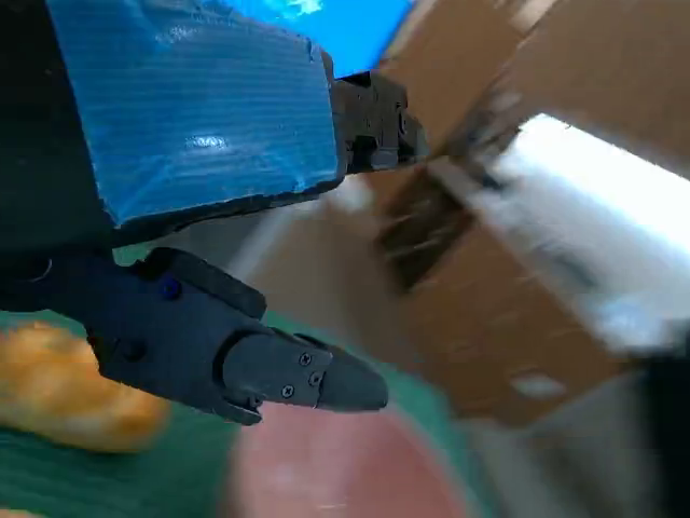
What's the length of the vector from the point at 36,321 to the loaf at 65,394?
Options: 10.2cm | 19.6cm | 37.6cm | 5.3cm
10.2cm
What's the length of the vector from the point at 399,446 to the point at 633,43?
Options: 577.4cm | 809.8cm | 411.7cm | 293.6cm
293.6cm
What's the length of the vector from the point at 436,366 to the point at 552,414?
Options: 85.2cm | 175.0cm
85.2cm
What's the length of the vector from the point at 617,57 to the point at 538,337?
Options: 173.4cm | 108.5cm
173.4cm
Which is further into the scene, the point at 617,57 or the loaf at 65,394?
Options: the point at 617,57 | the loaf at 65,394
the point at 617,57
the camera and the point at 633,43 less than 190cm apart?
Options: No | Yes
No
